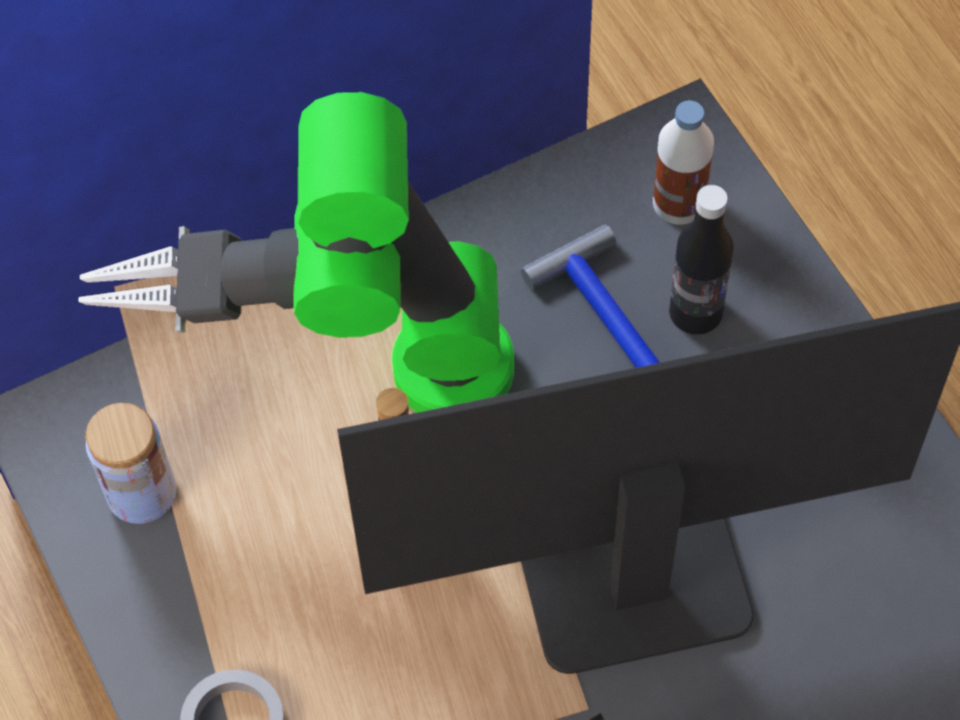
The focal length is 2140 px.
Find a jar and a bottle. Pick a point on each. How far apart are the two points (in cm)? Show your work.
Jar: pixel (130, 463), depth ≈ 214.0 cm
Bottle: pixel (702, 266), depth ≈ 223.7 cm
Offset in the image plane ≈ 61.7 cm
Depth offset = 223.7 - 214.0 = 9.7 cm
Total distance = √(offset in the image plane² + depth offset²) = √(61.7² + 9.7²) = 62.5 cm
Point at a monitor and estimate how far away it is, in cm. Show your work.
Location: (643, 478)
Opposite edges: (361, 570), (918, 456)
Apparent size = √((918 - 361)² + (570 - 456)²) = 569 px
Real size ≈ 55.5 cm
Depth = focal length × real size / apparent size = 2140 × 55.5 / 569 = 208.7 cm
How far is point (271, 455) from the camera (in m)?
2.297
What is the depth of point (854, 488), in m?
2.122
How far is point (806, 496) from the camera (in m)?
2.113
